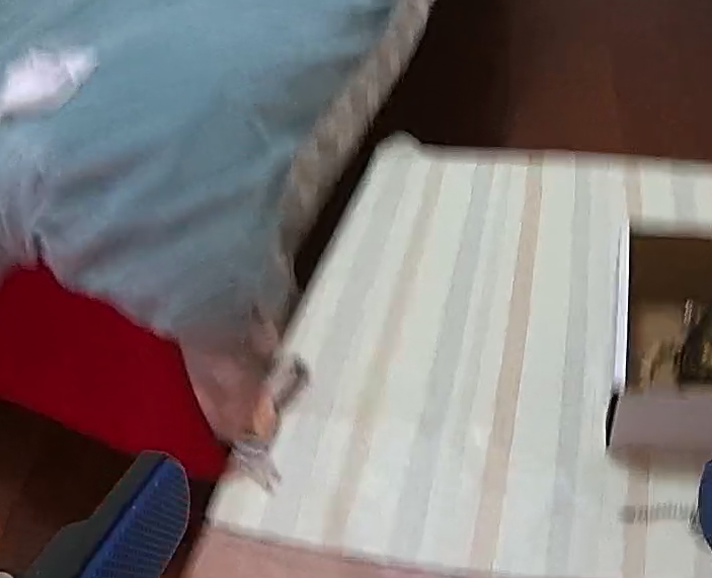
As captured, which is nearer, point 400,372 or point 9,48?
point 400,372

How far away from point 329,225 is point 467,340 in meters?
0.32

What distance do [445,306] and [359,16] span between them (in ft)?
1.25

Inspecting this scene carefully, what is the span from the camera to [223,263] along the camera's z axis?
0.46 metres

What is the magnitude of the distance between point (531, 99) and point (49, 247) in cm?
120.7

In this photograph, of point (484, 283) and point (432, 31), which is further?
point (432, 31)

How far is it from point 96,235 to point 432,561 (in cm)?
31.6

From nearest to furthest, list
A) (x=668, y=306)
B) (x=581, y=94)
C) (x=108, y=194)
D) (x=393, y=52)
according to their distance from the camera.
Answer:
(x=668, y=306) < (x=108, y=194) < (x=393, y=52) < (x=581, y=94)

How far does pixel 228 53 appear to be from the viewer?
49.0 cm

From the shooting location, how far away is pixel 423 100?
1463 millimetres

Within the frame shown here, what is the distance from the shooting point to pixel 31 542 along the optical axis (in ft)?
2.83

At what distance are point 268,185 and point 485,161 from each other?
19.0 cm

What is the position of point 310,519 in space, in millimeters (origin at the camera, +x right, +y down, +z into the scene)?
(-29, 136, 350)

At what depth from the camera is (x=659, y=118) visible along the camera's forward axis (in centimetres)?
123.1

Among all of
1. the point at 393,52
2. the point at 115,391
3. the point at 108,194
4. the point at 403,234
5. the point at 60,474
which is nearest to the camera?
the point at 108,194

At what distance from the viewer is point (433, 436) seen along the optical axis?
36.9 cm

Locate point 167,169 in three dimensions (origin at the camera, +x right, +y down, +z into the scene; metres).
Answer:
(-0.139, -0.086, 0.435)

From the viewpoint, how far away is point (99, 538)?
84mm

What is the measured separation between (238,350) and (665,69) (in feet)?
4.46

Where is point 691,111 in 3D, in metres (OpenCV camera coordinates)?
(0.754, -0.406, 1.225)

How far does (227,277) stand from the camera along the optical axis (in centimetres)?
46.2

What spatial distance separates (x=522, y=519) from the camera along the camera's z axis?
0.32 meters

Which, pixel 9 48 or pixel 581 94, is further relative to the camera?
pixel 581 94
